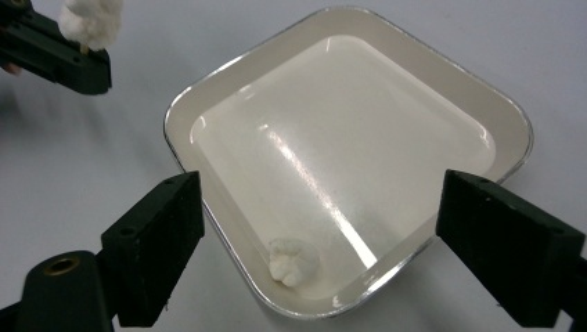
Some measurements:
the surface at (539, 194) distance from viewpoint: 14 cm.
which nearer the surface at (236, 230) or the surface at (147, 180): The surface at (236, 230).
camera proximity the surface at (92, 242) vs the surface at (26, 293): The surface at (26, 293).
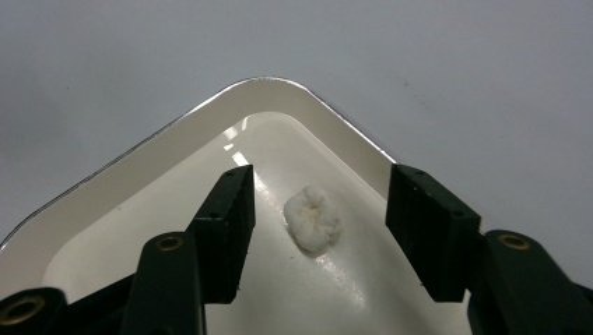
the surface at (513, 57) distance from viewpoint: 17 cm.
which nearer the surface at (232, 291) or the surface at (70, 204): The surface at (232, 291).
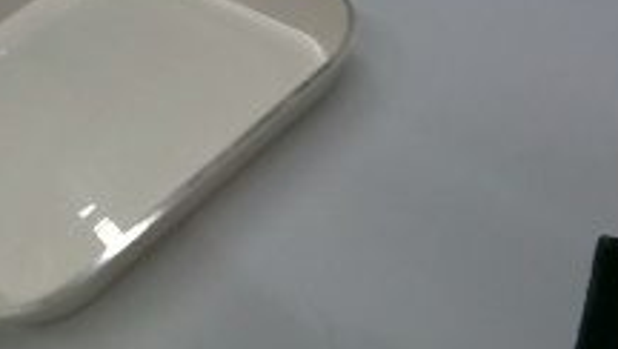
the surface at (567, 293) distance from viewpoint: 15 cm.
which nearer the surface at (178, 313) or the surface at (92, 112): The surface at (178, 313).
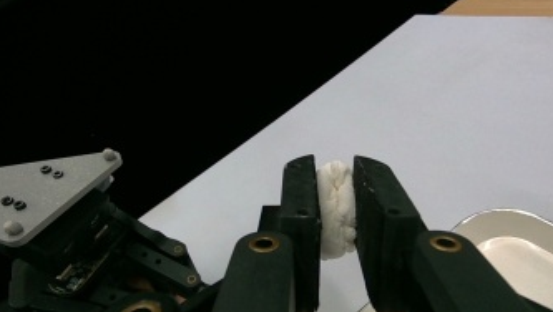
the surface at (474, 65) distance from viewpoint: 36 cm.
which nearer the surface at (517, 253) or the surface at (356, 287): The surface at (517, 253).
